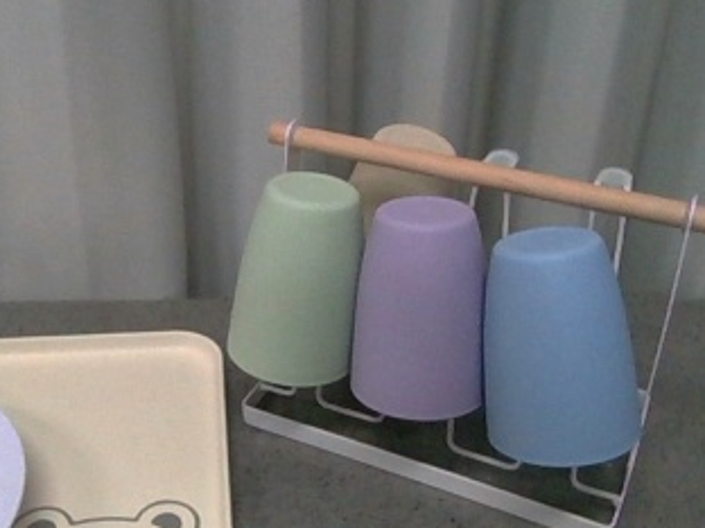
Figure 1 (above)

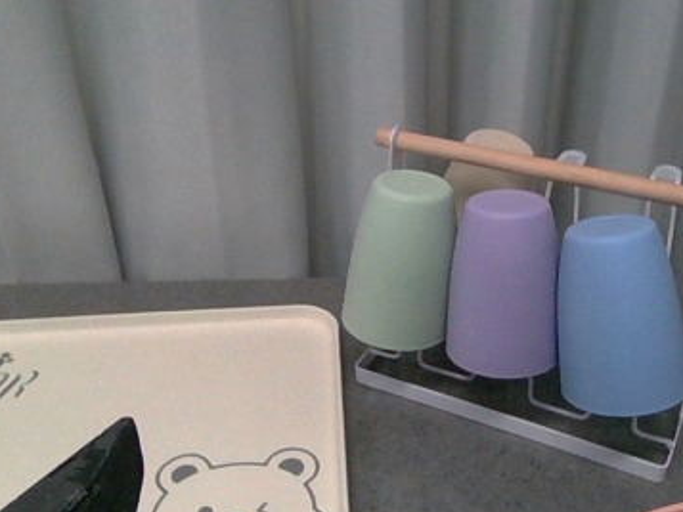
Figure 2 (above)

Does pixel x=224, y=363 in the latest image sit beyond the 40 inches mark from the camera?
no

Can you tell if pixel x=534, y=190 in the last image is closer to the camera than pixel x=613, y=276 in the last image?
no

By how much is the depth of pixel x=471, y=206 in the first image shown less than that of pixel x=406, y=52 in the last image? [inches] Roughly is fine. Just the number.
4

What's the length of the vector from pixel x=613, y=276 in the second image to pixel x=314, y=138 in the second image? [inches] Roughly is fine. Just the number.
13

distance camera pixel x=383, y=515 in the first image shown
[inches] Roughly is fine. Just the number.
20

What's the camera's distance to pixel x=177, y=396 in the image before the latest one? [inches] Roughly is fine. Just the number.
23

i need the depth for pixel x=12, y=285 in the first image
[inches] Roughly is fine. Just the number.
27

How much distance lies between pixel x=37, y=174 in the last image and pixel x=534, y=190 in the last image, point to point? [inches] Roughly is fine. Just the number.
16

